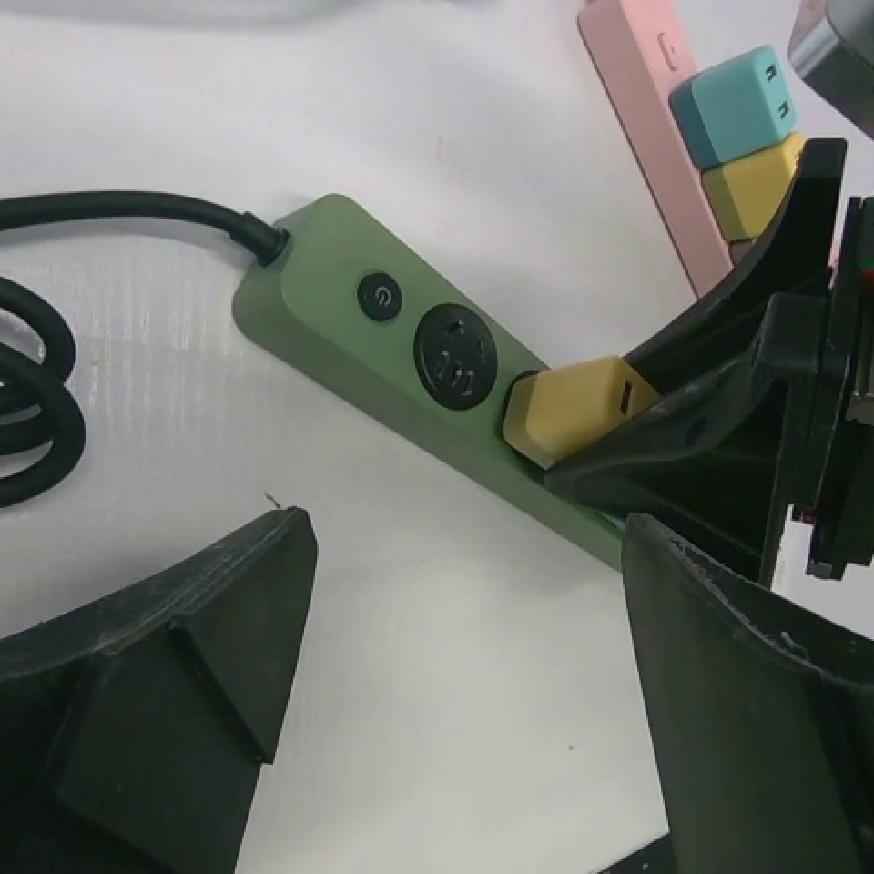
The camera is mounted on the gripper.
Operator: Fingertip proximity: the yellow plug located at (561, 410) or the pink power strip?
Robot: The yellow plug
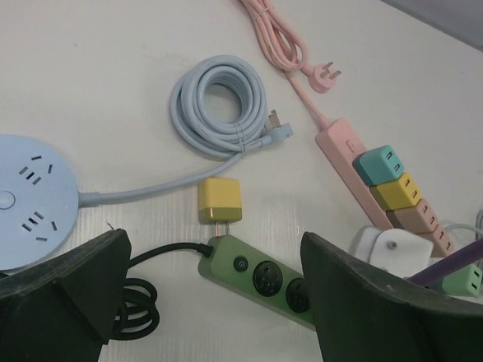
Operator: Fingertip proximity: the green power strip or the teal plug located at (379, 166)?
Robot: The green power strip
